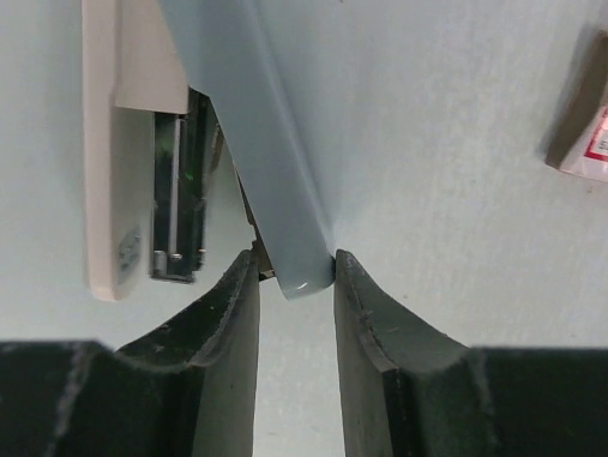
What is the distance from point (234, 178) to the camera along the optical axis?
6.12 inches

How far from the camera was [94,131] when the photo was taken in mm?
125

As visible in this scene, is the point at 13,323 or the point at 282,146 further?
the point at 13,323

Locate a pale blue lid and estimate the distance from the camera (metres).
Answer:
(238,100), 0.122 metres

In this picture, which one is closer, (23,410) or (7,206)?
(23,410)

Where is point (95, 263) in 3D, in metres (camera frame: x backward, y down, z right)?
(-0.138, 0.010, -0.061)

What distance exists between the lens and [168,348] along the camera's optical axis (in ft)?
0.251

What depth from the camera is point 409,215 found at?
0.515 ft

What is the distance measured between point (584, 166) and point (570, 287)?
0.157 feet

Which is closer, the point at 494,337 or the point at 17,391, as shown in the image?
the point at 17,391

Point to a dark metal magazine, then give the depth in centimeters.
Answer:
(176, 202), 13.8 centimeters

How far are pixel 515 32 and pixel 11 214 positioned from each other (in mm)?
178

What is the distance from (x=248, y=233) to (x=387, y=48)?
0.247 feet

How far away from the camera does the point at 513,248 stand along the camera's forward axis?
159 millimetres

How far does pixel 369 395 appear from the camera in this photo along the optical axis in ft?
0.230

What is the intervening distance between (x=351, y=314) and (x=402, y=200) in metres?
0.069

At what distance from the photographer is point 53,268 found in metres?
0.174

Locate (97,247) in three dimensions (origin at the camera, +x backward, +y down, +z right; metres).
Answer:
(-0.136, 0.006, -0.060)

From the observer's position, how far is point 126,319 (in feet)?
0.592
